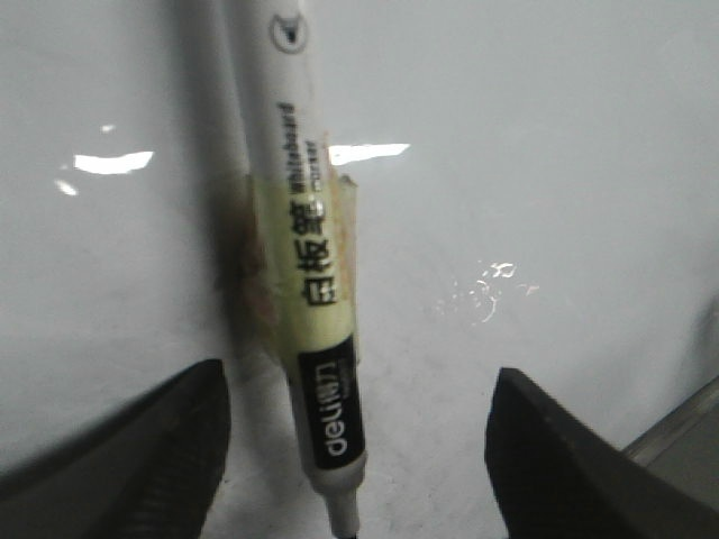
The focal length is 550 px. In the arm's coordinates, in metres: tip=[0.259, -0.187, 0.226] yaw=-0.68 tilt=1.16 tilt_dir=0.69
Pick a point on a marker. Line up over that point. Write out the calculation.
Marker: pixel (298, 207)
Where the gripper would land: (357, 405)
Gap right in the picture ≈ -0.028 m
Gap up in the picture ≈ 0.014 m
Picture right, in the arm's axes = (cos(yaw), sin(yaw)) = (cos(-0.68), sin(-0.68)) = (0.778, -0.629)
Picture up, in the arm's axes = (-sin(yaw), cos(yaw)) = (0.629, 0.778)
Move = gap right * picture right + gap up * picture up = -0.028 * (0.778, -0.629) + 0.014 * (0.629, 0.778) = (-0.013, 0.029) m
Target = tip + move = (0.259, -0.187) + (-0.013, 0.029) = (0.246, -0.158) m
Length of the move = sqrt((-0.013)^2 + 0.029^2) = 0.032 m
Lined up before moving (within 0.02 m)? 0.032 >= 0.02, so no
